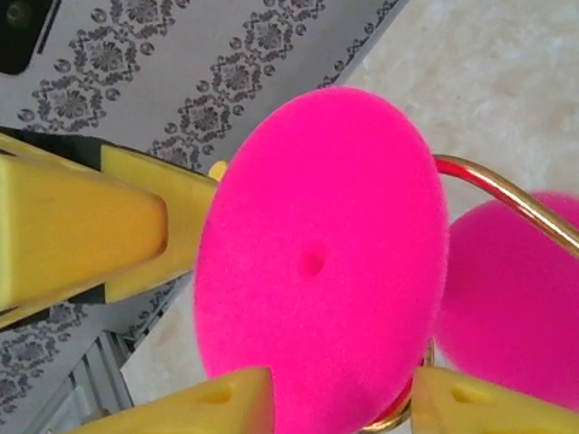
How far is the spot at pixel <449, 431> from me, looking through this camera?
Close to 6.9 cm.
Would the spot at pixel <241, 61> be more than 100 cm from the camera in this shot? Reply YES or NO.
NO
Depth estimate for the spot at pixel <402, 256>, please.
About 9.8 cm from the camera.
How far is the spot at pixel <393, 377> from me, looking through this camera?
Its depth is about 9.4 cm.
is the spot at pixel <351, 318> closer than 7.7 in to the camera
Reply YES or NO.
YES
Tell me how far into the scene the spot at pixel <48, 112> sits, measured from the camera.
56.4 cm.
